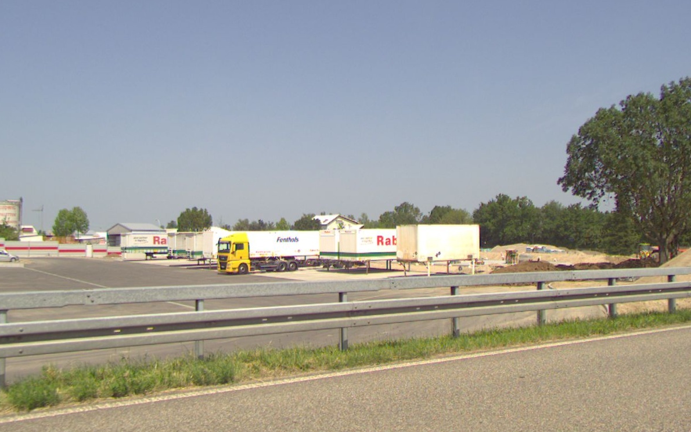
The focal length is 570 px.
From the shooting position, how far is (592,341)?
8018 mm

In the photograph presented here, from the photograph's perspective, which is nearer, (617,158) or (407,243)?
(617,158)

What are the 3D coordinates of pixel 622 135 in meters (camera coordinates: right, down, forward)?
(16.91, -4.76, 36.98)

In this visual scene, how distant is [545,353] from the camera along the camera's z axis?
23.4 feet

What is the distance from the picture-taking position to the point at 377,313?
24.5 feet

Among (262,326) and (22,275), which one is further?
(22,275)

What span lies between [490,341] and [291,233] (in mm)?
59178

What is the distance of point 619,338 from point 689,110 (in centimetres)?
3261

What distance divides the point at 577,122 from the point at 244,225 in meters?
35.4

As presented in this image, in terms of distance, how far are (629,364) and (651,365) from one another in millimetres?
231

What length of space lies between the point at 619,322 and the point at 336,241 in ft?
151

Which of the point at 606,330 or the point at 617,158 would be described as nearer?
the point at 606,330

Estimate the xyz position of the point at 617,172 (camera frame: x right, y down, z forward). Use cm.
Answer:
(1883, -290, 4180)

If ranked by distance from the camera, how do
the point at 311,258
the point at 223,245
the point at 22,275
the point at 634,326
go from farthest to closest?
the point at 311,258 > the point at 223,245 > the point at 22,275 > the point at 634,326

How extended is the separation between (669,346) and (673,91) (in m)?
34.6

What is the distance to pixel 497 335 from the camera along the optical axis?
7.98 m

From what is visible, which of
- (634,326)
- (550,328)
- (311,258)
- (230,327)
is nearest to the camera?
(230,327)

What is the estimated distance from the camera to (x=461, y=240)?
4953cm

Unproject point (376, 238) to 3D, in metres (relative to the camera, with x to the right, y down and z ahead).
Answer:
(2.77, 2.08, 54.47)

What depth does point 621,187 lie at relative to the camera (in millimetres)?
38319

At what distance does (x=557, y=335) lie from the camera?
8.37 metres

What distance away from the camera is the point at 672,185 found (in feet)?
136

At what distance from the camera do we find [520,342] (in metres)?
7.85
